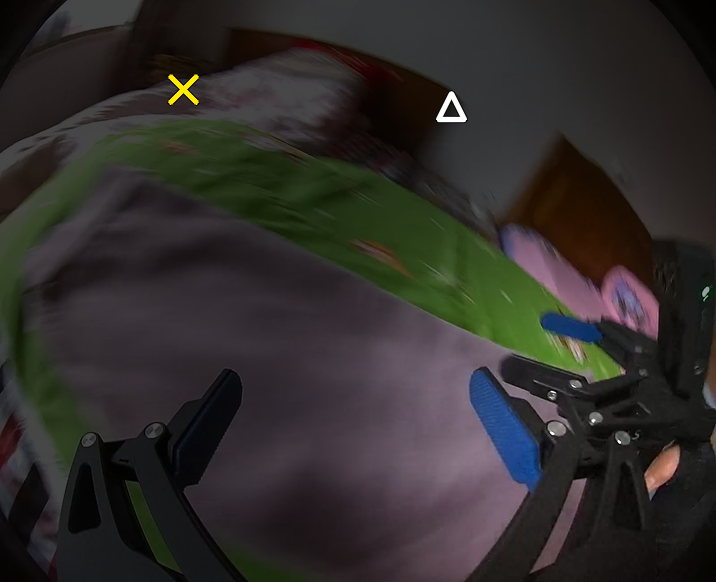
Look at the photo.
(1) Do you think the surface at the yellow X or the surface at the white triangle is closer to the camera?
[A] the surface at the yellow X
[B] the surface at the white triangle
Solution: A
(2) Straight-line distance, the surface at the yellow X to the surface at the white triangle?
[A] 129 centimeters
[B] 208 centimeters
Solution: A
